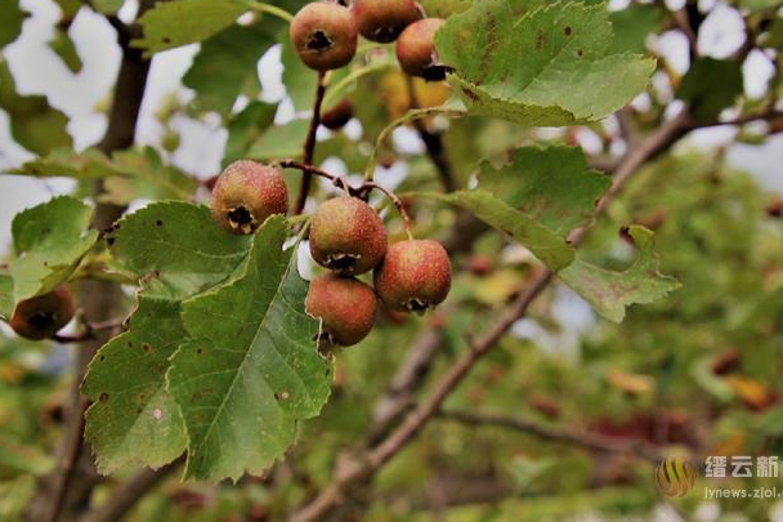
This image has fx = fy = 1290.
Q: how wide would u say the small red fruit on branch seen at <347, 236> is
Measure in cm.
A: approx. 1.7 centimeters
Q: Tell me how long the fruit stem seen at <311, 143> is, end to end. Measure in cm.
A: approx. 3.4 centimeters
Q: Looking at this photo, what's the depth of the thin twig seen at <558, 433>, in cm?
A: approx. 58.4 centimeters
